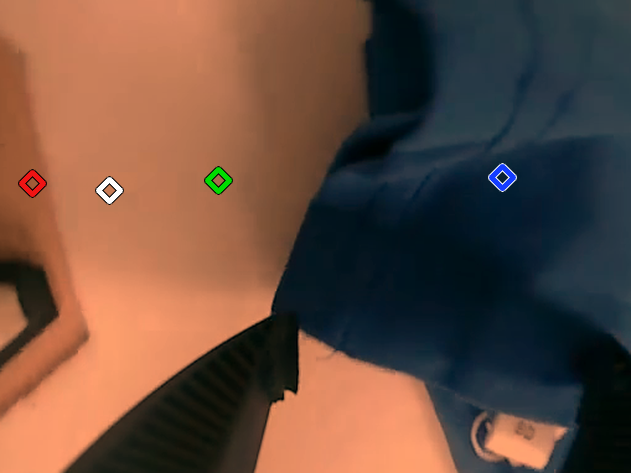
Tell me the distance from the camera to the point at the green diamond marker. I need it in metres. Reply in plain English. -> The depth is 0.127 m.
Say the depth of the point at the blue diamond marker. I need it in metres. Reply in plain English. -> Approximately 0.122 m.
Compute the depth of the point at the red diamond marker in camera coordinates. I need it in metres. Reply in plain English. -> That's 0.128 m.
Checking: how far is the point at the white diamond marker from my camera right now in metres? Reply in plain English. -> Maybe 0.127 m.
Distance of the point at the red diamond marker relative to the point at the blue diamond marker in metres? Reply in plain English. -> Roughly 0.105 m in a straight line.
